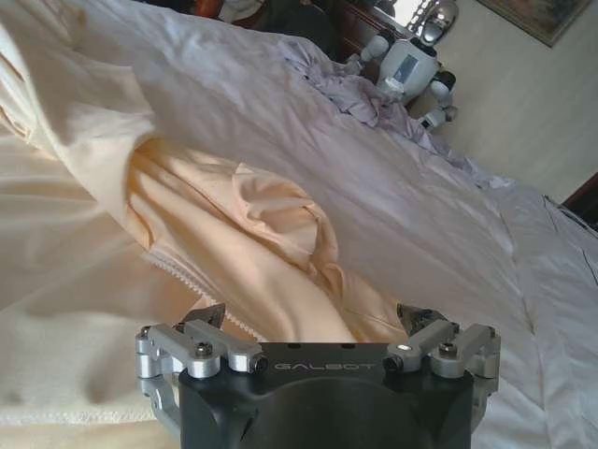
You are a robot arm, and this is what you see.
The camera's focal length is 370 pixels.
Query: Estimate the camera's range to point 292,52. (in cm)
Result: 116.9 cm, roughly.
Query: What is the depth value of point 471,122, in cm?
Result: I'd say 326.9 cm.
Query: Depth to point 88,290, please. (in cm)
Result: Roughly 24.7 cm from the viewpoint.
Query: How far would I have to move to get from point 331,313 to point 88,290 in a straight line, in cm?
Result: It's about 17.8 cm.
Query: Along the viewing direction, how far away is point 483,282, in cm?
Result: About 60.3 cm.
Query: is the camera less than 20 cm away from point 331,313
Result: no
